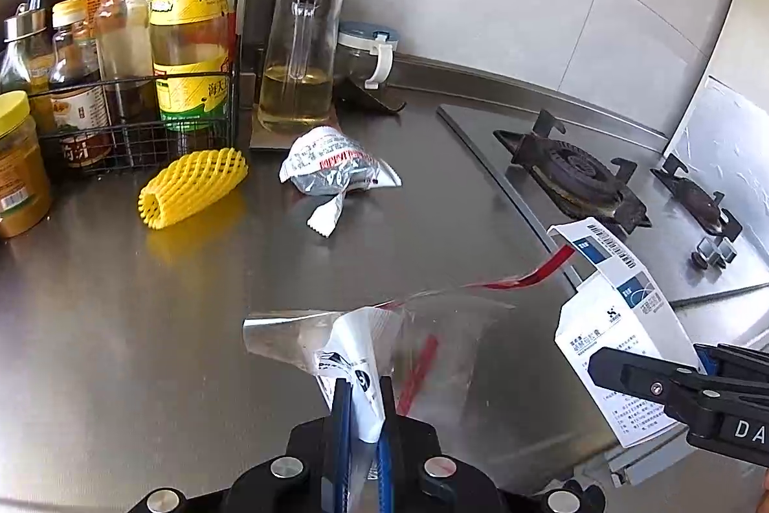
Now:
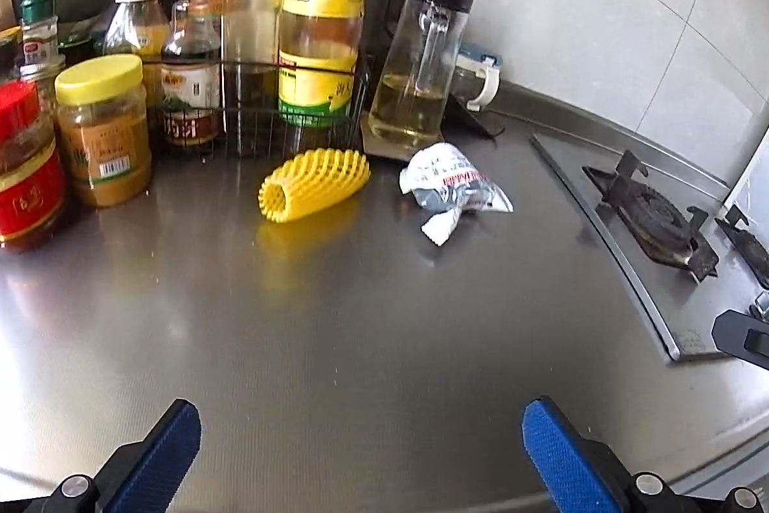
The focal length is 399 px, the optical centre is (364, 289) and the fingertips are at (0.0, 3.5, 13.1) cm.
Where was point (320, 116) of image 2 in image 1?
[197, 120]
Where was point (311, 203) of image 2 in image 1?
[186, 207]
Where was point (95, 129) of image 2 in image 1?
out of view
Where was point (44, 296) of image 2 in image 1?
out of view
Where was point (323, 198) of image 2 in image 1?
[197, 200]
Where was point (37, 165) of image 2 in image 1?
out of view
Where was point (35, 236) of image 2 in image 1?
out of view
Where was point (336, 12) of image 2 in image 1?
[196, 16]
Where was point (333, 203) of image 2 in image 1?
[210, 203]
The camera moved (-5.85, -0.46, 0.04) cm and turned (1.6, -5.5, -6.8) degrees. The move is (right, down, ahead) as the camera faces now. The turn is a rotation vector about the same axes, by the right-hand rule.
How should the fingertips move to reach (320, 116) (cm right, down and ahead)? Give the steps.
In image 1: (197, 120)
Lens distortion: too large to triangulate
Depth by eye ≈ 31.5 cm
Right of the camera ≈ -3.8 cm
Down from the camera ≈ -14.6 cm
From the fingertips = (right, down, depth) - fingertips = (-3.8, -14.6, 31.5) - (0.0, 3.5, 13.1) = (-3.8, -18.1, 18.4) cm
Is that point where the fingertips would close? no
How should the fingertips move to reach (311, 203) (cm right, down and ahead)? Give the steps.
In image 1: (186, 207)
Lens distortion: too large to triangulate
Depth by eye ≈ 28.3 cm
Right of the camera = (x - centre x) * depth / focal length = (311 - 364) * 28.3 / 399 = -3.8 cm
Down from the camera = (y - centre y) * depth / focal length = (203 - 289) * 28.3 / 399 = -6.1 cm
From the fingertips = (right, down, depth) - fingertips = (-3.8, -6.1, 28.3) - (0.0, 3.5, 13.1) = (-3.8, -9.6, 15.2) cm
Is that point where the fingertips would close? no
